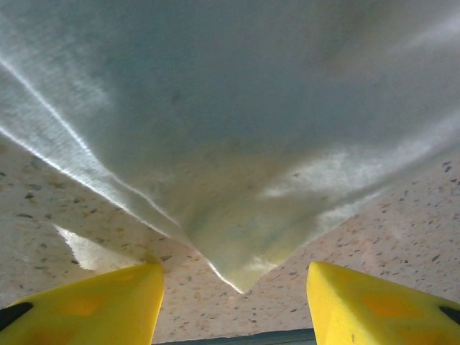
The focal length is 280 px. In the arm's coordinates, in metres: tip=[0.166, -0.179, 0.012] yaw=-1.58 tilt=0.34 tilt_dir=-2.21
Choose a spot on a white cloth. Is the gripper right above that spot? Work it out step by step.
White cloth: pixel (241, 123)
Spot straight below the gripper: (231, 267)
Gap right in the picture ≈ 0.003 m
Gap up in the picture ≈ 0.054 m
Picture right, in the arm's axes = (cos(yaw), sin(yaw)) = (cos(-1.58), sin(-1.58)) = (-0.009, -1.000)
Picture up, in the arm's axes = (-sin(yaw), cos(yaw)) = (1.000, -0.009)
Move = gap right * picture right + gap up * picture up = 0.003 * (-0.009, -1.000) + 0.054 * (1.000, -0.009) = (0.054, -0.003) m
Target = tip + move = (0.166, -0.179) + (0.054, -0.003) = (0.220, -0.182) m
Distance to move = sqrt(0.054^2 + (-0.003)^2) = 0.054 m
Lined up (within 0.02 m)? 0.054 >= 0.02, so no
